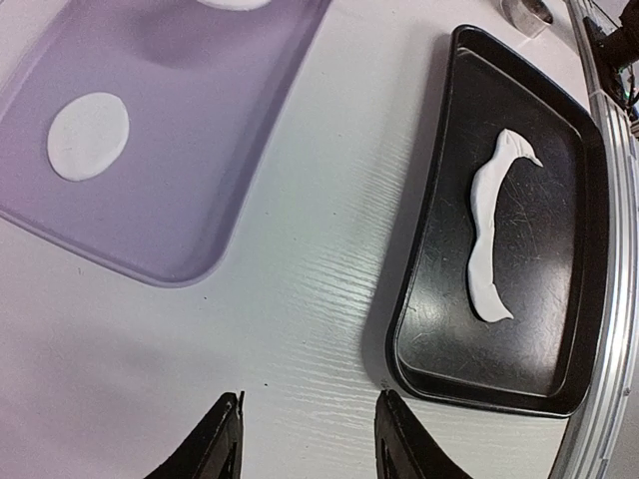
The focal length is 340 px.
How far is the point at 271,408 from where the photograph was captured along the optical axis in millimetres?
195

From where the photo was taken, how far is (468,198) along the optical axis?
0.839 feet

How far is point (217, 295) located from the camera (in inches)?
7.92

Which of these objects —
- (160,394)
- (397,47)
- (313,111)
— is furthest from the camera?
(397,47)

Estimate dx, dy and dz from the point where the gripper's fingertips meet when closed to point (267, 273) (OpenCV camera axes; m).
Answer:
(-0.026, -0.028, 0.117)

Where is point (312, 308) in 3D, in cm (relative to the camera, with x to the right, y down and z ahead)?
(0.2, 4.8, 21.2)

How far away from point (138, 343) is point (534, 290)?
315 mm

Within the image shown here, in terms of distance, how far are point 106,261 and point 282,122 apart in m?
0.151

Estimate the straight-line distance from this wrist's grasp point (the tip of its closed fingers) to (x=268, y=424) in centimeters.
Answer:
12.4

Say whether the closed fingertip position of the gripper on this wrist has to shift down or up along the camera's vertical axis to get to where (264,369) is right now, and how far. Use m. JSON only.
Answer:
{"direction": "down", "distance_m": 0.032}

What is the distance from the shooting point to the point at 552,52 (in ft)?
1.137

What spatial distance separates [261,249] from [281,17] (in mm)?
198

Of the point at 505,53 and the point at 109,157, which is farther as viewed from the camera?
the point at 505,53

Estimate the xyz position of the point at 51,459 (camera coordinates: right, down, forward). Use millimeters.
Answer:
(-180, 157, 151)

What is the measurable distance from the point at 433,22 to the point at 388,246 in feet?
0.817

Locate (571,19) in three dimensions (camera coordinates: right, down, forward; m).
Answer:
(0.476, -0.389, 0.402)

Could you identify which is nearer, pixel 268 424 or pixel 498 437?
pixel 268 424

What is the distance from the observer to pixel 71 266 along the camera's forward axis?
18.3 centimetres

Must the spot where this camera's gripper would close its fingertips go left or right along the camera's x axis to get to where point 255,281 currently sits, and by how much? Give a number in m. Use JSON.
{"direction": "left", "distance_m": 0.034}

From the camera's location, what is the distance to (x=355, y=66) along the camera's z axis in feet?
0.840

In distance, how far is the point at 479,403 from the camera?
0.203 meters

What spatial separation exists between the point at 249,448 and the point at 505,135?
334mm

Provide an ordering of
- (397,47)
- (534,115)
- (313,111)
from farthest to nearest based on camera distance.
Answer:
(534,115) > (397,47) > (313,111)

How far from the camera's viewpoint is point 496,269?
24.9 cm

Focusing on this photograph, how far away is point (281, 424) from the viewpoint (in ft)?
0.637

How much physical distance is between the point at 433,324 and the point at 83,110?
0.298 meters

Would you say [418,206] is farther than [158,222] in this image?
Yes
